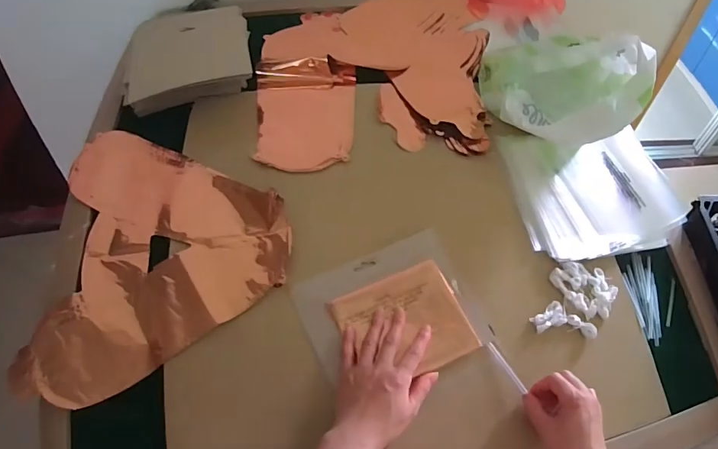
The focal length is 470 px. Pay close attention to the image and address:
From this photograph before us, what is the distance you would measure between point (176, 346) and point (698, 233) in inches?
29.44

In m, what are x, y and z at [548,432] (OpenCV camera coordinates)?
(0.187, 0.218, 0.421)

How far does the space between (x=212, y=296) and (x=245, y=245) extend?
77 mm

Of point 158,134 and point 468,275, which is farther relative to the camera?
point 158,134

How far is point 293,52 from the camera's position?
0.790m

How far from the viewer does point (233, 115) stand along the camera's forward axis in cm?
71.0

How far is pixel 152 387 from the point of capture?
48.6 cm

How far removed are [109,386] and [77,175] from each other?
33.5 centimetres

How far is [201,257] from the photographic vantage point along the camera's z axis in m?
0.565

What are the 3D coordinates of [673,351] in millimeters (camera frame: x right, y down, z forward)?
(414, 178, 512)

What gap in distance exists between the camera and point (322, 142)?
669mm

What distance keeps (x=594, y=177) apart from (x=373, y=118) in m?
0.348

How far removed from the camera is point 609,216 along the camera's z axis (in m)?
0.601

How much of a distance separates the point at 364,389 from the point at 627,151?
0.572 m

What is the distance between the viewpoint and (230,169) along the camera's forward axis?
25.13 inches

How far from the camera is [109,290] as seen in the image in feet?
1.762

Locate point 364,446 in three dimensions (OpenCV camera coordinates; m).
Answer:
(-0.001, 0.213, 0.417)

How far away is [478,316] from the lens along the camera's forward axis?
0.530 m

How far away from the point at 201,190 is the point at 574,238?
1.675ft
